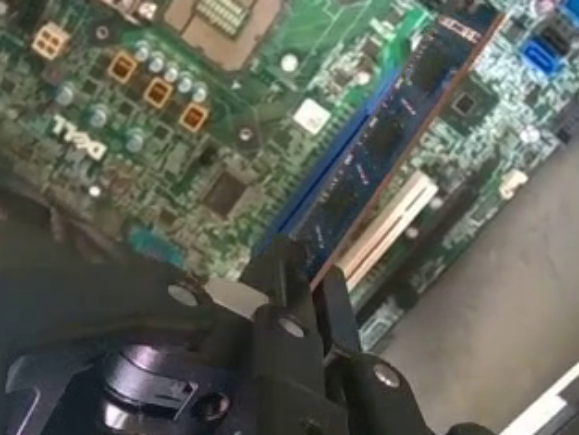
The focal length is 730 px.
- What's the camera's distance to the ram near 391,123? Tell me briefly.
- 15.1 cm from the camera.
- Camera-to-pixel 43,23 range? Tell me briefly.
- It's 31.9 cm away.
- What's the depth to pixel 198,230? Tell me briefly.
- The camera is 35.6 cm from pixel 198,230.
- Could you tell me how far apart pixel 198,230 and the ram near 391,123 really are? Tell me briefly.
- I get 21.7 cm.
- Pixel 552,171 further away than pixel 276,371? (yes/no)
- yes
